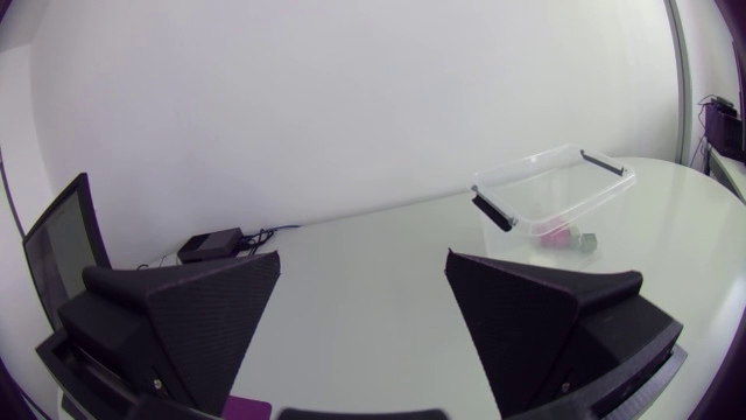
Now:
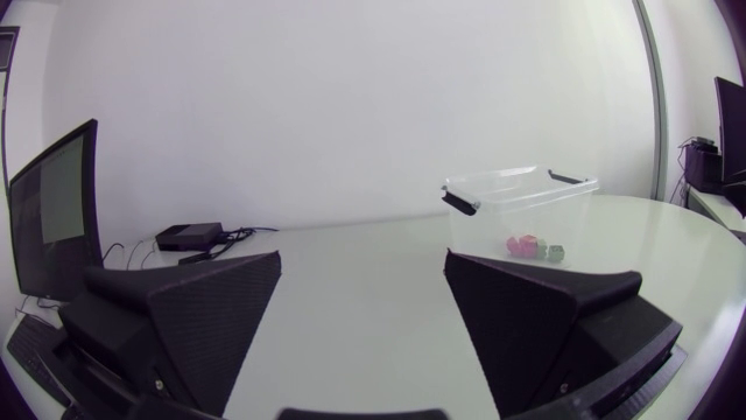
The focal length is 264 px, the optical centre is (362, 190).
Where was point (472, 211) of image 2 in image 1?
[507, 227]
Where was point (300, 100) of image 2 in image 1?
[300, 88]
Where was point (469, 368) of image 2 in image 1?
hidden
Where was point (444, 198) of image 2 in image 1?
[474, 201]
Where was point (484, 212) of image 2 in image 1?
[520, 229]
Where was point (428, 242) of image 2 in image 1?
[455, 225]
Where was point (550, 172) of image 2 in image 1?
[583, 152]
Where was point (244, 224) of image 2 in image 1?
[264, 225]
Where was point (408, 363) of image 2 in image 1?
[445, 383]
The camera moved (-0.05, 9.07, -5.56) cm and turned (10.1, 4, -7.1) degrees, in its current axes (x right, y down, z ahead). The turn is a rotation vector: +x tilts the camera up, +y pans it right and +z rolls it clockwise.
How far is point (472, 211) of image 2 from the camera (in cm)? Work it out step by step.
In image 1: (507, 227)
Lens distortion: too large to triangulate
Depth ≈ 35.1 cm
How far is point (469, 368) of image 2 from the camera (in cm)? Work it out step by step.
In image 1: hidden, so can't triangulate
Depth ≈ 25.4 cm
